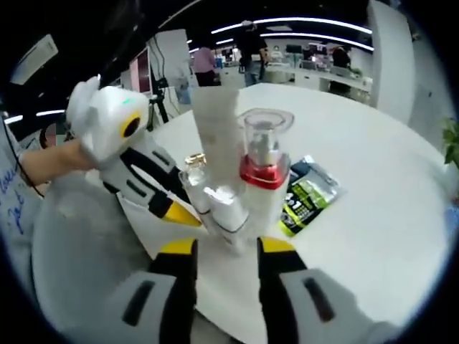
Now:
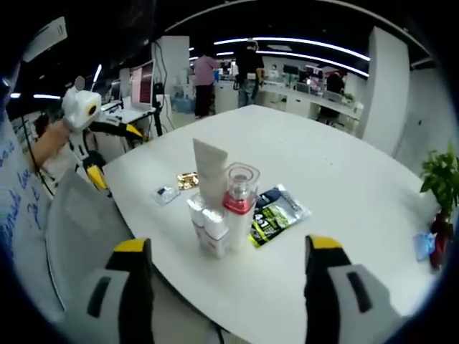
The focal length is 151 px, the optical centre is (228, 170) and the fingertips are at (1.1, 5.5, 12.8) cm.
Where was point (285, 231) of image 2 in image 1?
[323, 212]
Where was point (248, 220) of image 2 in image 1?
[281, 198]
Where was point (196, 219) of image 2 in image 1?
[196, 203]
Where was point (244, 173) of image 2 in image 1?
[270, 118]
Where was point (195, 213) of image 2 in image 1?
[193, 192]
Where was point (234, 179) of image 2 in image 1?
[254, 130]
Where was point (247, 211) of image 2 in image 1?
[279, 184]
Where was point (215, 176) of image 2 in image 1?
[225, 135]
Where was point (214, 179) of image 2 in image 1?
[223, 140]
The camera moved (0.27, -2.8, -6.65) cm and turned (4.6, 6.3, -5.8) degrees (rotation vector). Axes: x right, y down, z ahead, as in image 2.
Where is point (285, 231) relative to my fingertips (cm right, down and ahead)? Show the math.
Same point in image 1: (323, 212)
Lens distortion: too large to triangulate
Estimated depth ~ 27.6 cm
Right of the camera ~ 11.8 cm
Down from the camera ~ 12.4 cm
From the fingertips = (right, down, depth) - fingertips = (11.8, 12.4, 27.6) - (1.1, 5.5, 12.8) = (10.7, 6.9, 14.8) cm
Is that point where the fingertips would close? no
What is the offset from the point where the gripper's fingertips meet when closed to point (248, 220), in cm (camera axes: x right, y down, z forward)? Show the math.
Same point in image 1: (281, 198)
Lens distortion: too large to triangulate
Estimated depth ~ 20.0 cm
Right of the camera ~ 2.8 cm
Down from the camera ~ 6.9 cm
From the fingertips = (right, down, depth) - fingertips = (2.8, 6.9, 20.0) - (1.1, 5.5, 12.8) = (1.7, 1.4, 7.2) cm
Is that point where the fingertips would close? no
